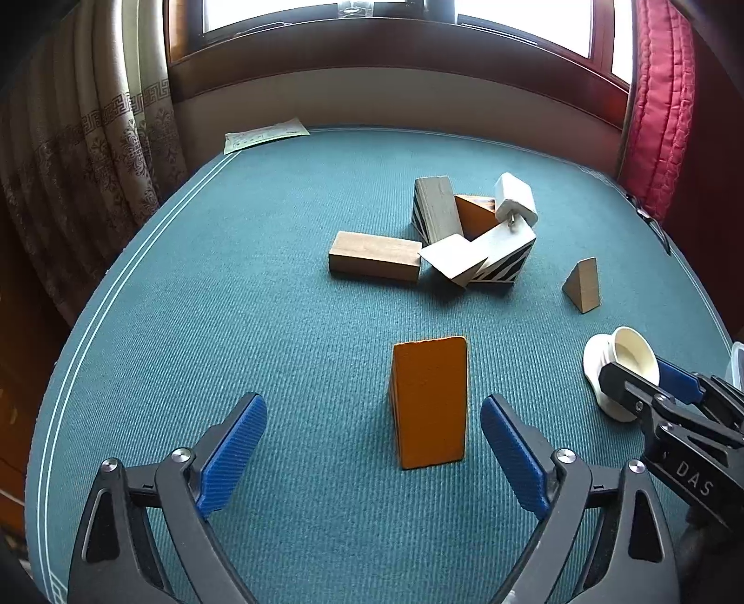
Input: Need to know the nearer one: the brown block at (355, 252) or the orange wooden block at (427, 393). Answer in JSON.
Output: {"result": "orange wooden block"}
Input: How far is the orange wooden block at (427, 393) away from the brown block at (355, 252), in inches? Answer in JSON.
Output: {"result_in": 4.2}
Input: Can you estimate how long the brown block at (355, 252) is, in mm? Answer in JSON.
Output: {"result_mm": 58}
